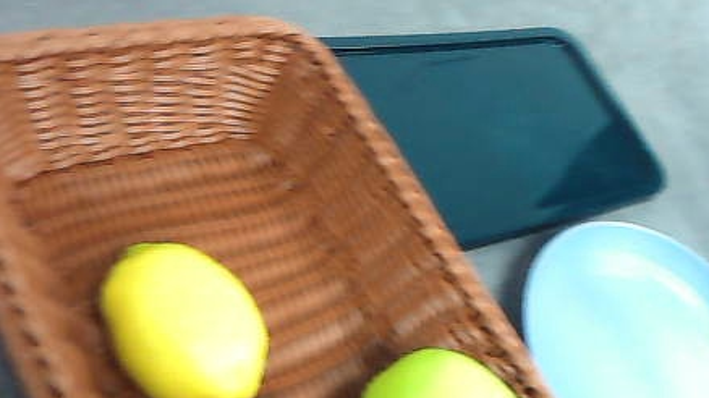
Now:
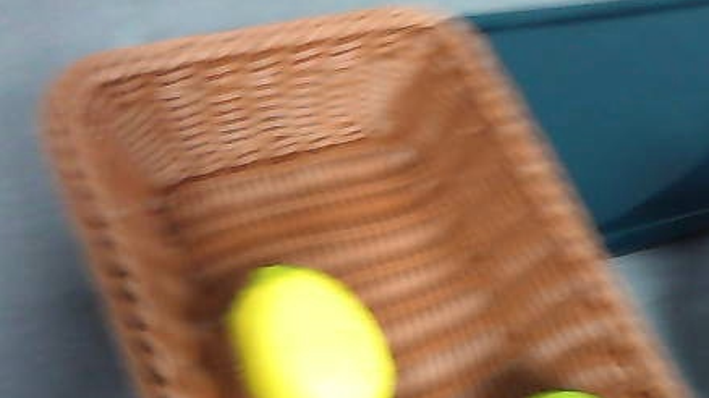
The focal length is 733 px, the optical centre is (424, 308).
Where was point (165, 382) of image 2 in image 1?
[40, 344]
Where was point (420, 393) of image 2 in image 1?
[286, 371]
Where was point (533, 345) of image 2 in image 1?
[392, 322]
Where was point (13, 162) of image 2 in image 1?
out of view
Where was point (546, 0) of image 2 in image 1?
[380, 33]
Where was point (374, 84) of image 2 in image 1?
[230, 89]
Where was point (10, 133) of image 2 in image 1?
out of view
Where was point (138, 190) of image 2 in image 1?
out of view
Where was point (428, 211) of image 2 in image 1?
[286, 207]
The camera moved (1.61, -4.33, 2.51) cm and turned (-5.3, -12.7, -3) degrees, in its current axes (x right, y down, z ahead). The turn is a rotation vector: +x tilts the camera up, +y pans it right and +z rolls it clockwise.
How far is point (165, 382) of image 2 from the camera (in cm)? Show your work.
Same point in image 1: (40, 344)
Lens distortion: small
Without the rotation = (40, 344) rotated by (5.3, 12.7, 3) degrees = (229, 261)
Parallax in y = 261 - 382 = -121 px
Pixels from centre = 261 - 308 = -47 px
Depth = (focal length × move down - pixels from centre × move ahead) / parallax = (733 × (-4.33) - (-47) × 2.51) / (-121) = (-3173.89 - (-117.97)) / (-121) = -3055.92 / (-121) = 25.3 cm
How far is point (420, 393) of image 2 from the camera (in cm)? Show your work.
Same point in image 1: (286, 371)
Lens distortion: small
Without the rotation = (286, 371) rotated by (5.3, 12.7, 3) degrees = (449, 299)
Parallax in y = 299 - 393 = -94 px
Pixels from centre = 299 - 308 = -9 px
Depth = (focal length × move down - pixels from centre × move ahead) / parallax = (733 × (-4.33) - (-9) × 2.51) / (-94) = (-3173.89 - (-22.59)) / (-94) = -3151.3 / (-94) = 33.5 cm
